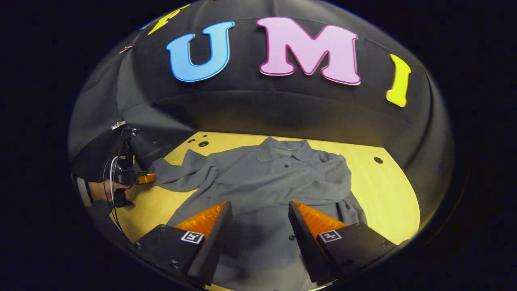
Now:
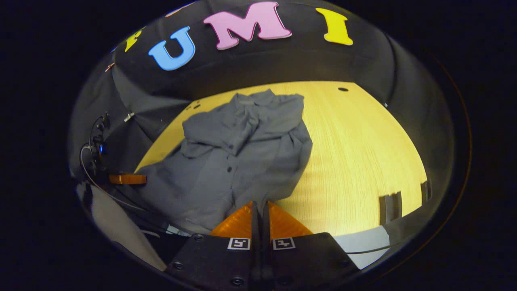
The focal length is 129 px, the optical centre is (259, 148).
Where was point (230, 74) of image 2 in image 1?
[261, 114]
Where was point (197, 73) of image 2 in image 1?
[216, 97]
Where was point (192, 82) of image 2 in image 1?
[205, 107]
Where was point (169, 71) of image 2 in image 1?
[181, 82]
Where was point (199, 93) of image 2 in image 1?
[209, 125]
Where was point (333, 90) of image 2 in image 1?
[369, 159]
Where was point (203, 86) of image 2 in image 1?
[218, 118]
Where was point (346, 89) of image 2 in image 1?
[381, 161]
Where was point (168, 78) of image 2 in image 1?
[177, 91]
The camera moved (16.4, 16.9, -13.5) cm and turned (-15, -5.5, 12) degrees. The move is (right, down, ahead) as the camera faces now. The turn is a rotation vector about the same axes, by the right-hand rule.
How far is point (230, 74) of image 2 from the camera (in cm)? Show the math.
Match in image 1: (261, 114)
Lens distortion: too large to triangulate
Depth ≈ 59.3 cm
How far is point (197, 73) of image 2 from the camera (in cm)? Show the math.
Match in image 1: (216, 97)
Lens distortion: too large to triangulate
Depth ≈ 56.2 cm
